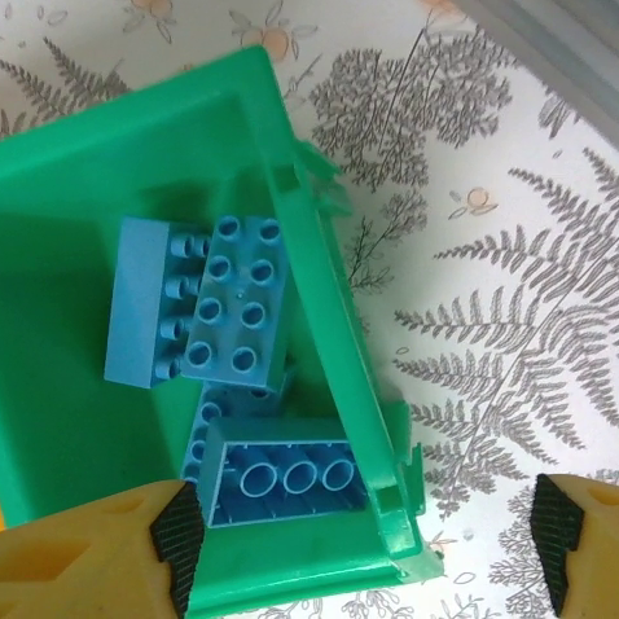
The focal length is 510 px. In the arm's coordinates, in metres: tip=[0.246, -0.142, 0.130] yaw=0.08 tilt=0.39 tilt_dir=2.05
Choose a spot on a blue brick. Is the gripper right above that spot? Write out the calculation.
Blue brick: pixel (285, 477)
Where the gripper would land: (388, 430)
Offset right in the picture ≈ -0.041 m
Offset up in the picture ≈ -0.031 m
Picture right, in the arm's axes = (cos(yaw), sin(yaw)) = (cos(0.08), sin(0.08)) = (0.997, 0.080)
Picture up, in the arm's axes = (-sin(yaw), cos(yaw)) = (-0.080, 0.997)
Move = offset right × picture right + offset up × picture up = -0.041 × (0.997, 0.080) + (-0.031) × (-0.080, 0.997) = (-0.038, -0.034) m
New position = tip + move = (0.246, -0.142) + (-0.038, -0.034) = (0.208, -0.176) m
Distance to move = √((-0.038)² + (-0.034)²) = 0.051 m
Lined up (within 0.02 m)? 0.051 ≥ 0.02, so no
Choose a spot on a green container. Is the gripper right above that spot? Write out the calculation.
Green container: pixel (71, 166)
Where the gripper would land: (388, 430)
Offset right in the picture ≈ -0.093 m
Offset up in the picture ≈ 0.074 m
Picture right, in the arm's axes = (cos(yaw), sin(yaw)) = (cos(0.08), sin(0.08)) = (0.997, 0.080)
Picture up, in the arm's axes = (-sin(yaw), cos(yaw)) = (-0.080, 0.997)
Move = offset right × picture right + offset up × picture up = -0.093 × (0.997, 0.080) + 0.074 × (-0.080, 0.997) = (-0.099, 0.066) m
New position = tip + move = (0.246, -0.142) + (-0.099, 0.066) = (0.147, -0.076) m
Distance to move = √((-0.099)² + 0.066²) = 0.119 m
Lined up (within 0.02 m)? 0.119 ≥ 0.02, so no
